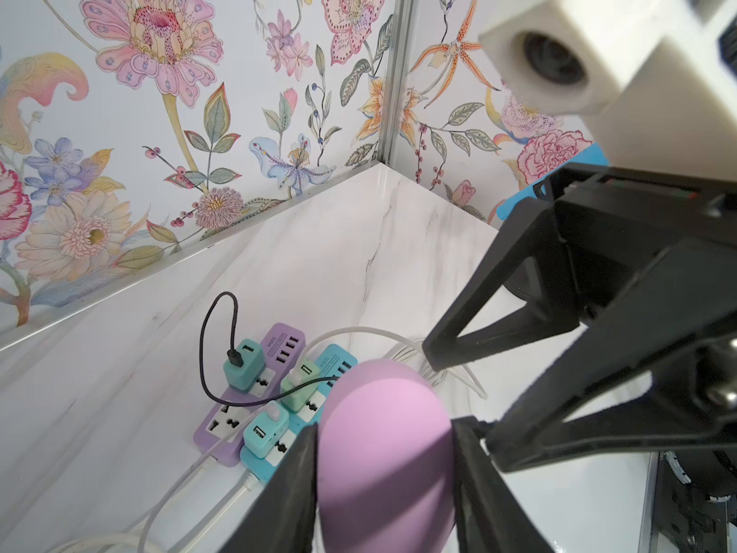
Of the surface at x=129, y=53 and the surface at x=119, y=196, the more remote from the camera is the surface at x=119, y=196.
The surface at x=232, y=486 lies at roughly 34.3 centimetres from the camera.
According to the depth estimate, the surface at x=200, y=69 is 45.3 centimetres from the camera.
